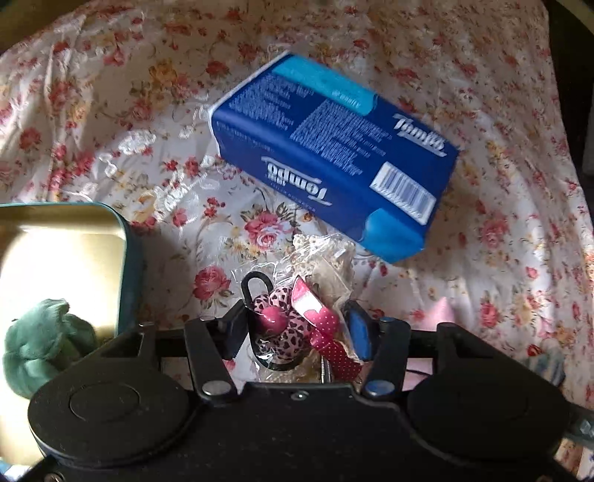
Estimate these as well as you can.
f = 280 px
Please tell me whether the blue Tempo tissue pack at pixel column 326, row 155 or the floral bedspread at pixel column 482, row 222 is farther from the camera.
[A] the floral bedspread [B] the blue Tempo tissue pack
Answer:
[A] the floral bedspread
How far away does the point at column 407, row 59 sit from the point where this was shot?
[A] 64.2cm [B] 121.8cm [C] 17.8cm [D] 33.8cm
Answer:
[D] 33.8cm
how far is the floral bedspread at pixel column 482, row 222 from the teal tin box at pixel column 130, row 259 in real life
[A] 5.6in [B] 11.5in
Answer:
[B] 11.5in
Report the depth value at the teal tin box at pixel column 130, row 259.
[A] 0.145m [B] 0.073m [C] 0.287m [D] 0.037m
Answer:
[A] 0.145m
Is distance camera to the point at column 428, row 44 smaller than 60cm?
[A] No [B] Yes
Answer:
[B] Yes
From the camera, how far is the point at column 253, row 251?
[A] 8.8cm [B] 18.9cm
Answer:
[B] 18.9cm
